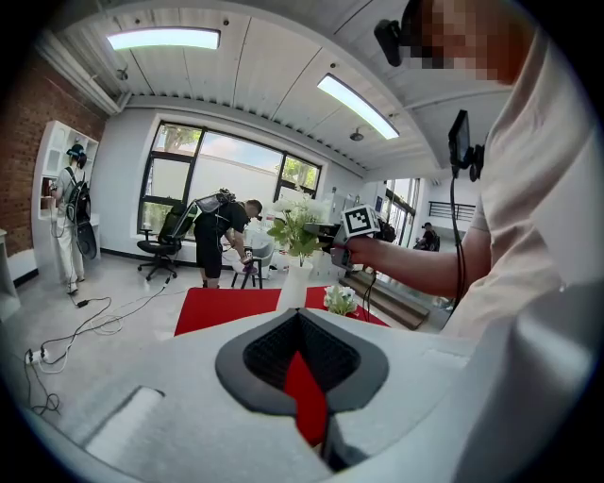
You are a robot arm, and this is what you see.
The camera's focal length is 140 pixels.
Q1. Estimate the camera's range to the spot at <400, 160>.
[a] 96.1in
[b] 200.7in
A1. [a] 96.1in

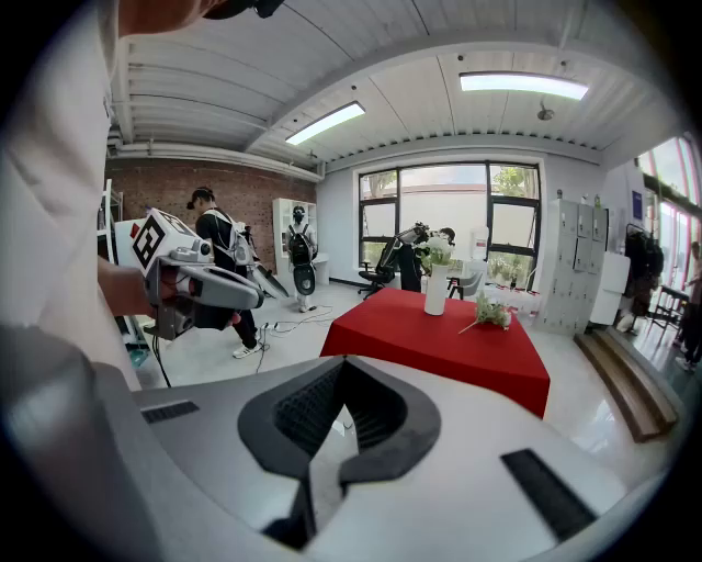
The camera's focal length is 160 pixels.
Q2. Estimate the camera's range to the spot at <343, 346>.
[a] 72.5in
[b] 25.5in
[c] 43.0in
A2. [b] 25.5in

